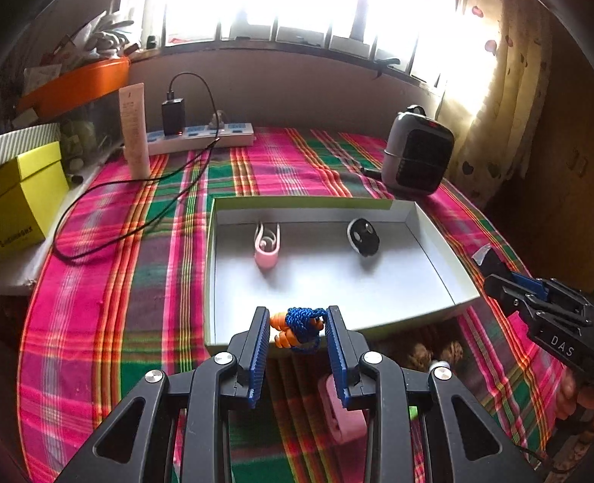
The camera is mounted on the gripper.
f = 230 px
Measured from the camera, the tube seen at [135, 132] is 239 mm away.
From where the picture was taken, the pink clip seen at [266, 248] is about 209 mm away.
Comparing how far pixel [253, 152] and the white-lined green tray seen at [441, 269] are from the camera, the farther is pixel [253, 152].
The real-world distance between the tube seen at [135, 132] and the pink clip seen at [266, 248] is approximately 250 mm.
